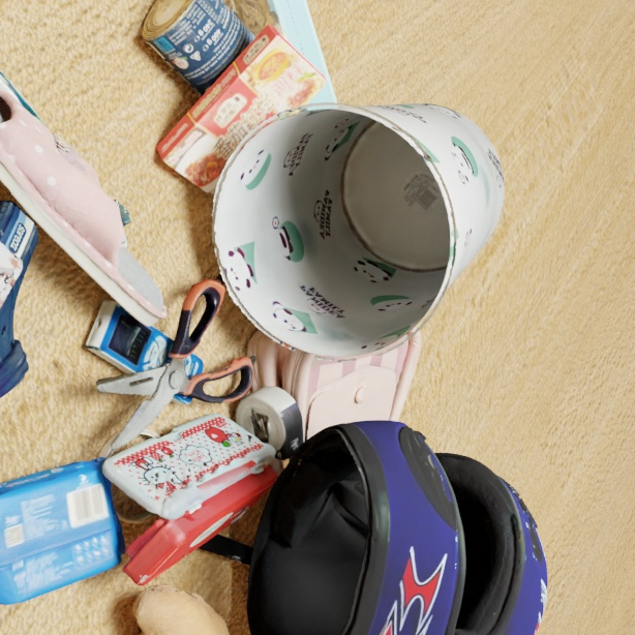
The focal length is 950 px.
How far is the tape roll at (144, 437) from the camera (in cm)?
86.5
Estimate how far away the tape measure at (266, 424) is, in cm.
93.8
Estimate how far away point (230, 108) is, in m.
0.866
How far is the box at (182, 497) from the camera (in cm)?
85.5
